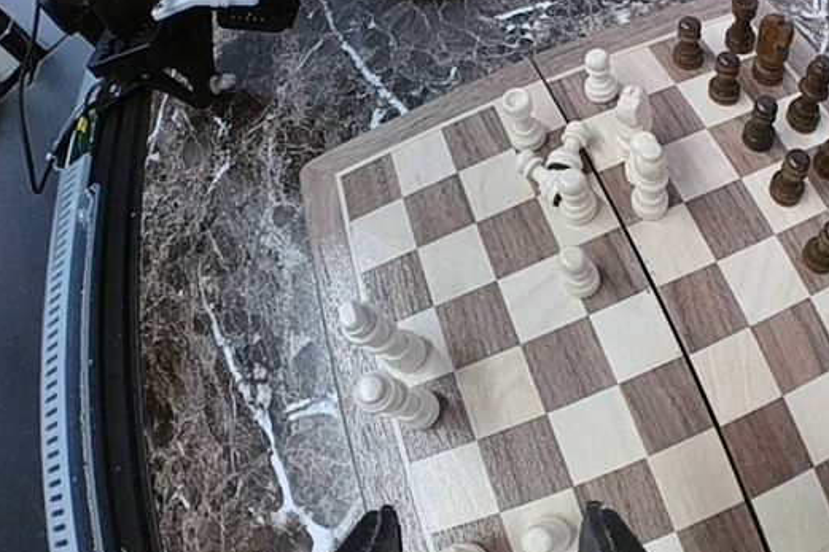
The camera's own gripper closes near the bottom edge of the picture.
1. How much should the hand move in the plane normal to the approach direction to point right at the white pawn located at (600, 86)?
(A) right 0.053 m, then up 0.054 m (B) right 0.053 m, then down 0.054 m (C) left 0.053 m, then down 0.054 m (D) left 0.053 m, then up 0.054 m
(A)
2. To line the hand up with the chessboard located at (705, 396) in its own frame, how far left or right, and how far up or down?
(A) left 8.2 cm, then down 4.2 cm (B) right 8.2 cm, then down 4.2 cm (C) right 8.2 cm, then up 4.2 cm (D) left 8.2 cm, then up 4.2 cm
(B)
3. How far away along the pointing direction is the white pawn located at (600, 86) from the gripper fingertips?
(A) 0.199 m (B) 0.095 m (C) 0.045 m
(A)
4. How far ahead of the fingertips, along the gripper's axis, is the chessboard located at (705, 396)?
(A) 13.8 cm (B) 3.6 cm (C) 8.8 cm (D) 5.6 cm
(C)
